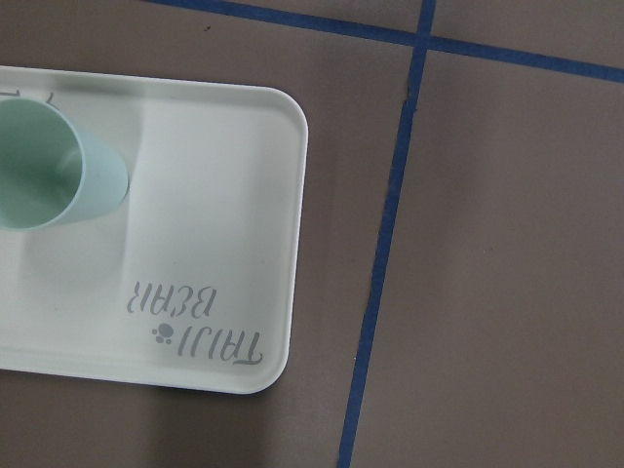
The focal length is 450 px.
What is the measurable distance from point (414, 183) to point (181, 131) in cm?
17.9

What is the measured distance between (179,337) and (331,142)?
7.35 inches

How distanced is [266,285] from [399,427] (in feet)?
0.482

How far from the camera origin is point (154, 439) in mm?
344

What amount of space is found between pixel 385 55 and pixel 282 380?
0.843 ft

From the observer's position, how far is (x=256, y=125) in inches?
13.28

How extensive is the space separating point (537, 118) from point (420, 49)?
0.101m

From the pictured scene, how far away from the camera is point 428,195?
33.8cm

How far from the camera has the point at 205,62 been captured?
33.9 cm

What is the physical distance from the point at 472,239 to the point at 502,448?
160 millimetres

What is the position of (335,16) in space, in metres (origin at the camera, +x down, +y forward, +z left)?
(-0.162, 0.337, -0.017)

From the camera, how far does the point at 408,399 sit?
1.116 feet

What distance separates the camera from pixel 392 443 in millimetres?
340

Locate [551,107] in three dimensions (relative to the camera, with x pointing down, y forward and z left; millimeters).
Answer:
(-93, 335, -177)

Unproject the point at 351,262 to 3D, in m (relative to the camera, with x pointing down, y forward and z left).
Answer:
(0.023, 0.339, -0.029)

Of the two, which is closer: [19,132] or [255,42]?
[19,132]

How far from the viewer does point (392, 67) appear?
337 mm

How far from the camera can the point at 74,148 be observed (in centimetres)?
33.8

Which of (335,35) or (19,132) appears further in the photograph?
(335,35)

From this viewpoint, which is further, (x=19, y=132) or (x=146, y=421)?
(x=146, y=421)

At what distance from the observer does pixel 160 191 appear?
13.39 inches
